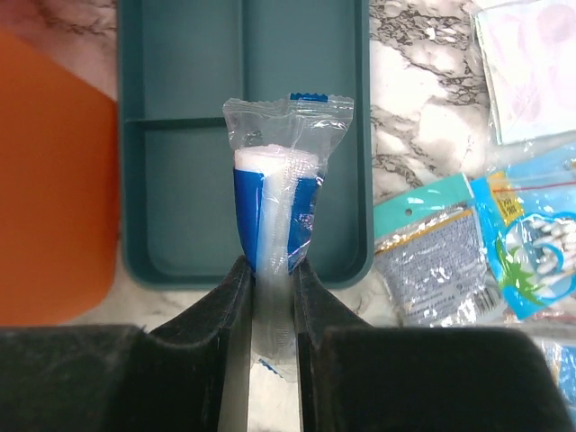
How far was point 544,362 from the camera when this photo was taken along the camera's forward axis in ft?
0.11

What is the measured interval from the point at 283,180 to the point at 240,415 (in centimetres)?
7.2

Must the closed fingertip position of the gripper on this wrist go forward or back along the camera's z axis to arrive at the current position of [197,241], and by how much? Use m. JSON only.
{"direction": "forward", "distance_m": 0.094}

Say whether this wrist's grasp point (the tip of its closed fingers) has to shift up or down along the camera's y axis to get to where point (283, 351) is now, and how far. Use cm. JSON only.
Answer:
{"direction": "down", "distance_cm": 3.1}

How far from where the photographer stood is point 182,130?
0.24 m

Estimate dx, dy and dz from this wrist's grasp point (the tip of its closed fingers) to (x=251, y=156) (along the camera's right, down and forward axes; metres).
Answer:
(-0.008, -0.041, -0.024)

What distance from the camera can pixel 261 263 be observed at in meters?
0.13

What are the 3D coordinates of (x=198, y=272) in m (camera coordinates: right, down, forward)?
(-0.063, 0.037, 0.244)

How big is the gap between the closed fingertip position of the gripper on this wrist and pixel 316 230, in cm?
9.3

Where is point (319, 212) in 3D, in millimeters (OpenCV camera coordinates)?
(19, -3, 239)

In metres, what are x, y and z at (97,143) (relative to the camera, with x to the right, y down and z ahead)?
(-0.115, -0.044, 0.208)

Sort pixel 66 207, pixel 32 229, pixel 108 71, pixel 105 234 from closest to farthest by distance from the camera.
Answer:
pixel 32 229 → pixel 66 207 → pixel 105 234 → pixel 108 71

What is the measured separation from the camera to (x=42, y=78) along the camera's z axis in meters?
0.16

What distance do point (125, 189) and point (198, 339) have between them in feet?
0.60

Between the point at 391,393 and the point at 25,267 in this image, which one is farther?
the point at 25,267

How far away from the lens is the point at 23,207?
0.15 meters

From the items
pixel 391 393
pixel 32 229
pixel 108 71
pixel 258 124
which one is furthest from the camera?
pixel 108 71

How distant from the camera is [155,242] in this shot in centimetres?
24.5

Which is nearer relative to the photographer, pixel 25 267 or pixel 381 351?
pixel 381 351

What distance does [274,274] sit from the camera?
129mm

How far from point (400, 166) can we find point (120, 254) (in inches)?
8.00

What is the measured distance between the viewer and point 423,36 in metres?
0.24

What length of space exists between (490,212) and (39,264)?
256mm

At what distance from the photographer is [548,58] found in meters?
0.23

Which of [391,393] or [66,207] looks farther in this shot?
[66,207]

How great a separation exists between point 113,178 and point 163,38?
104 mm

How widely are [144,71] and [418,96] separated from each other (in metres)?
0.19
